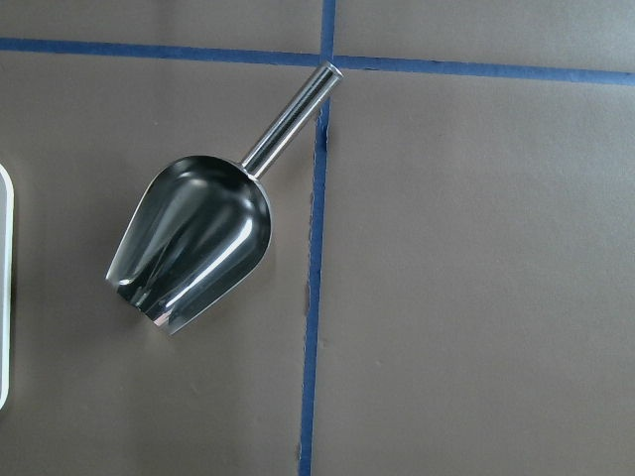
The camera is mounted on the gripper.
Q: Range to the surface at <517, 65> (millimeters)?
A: 371 millimeters.
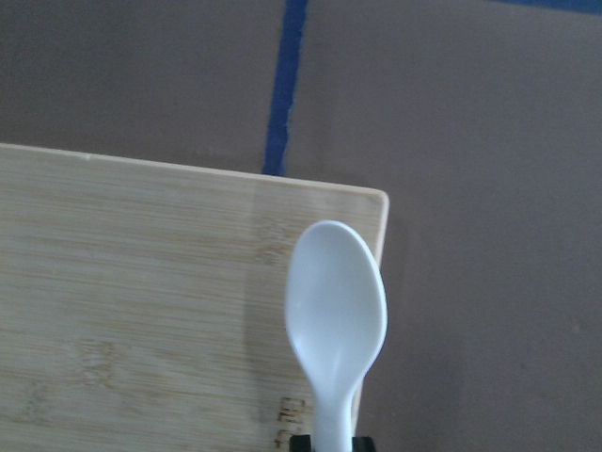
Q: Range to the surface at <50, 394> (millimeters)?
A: 174 millimeters.
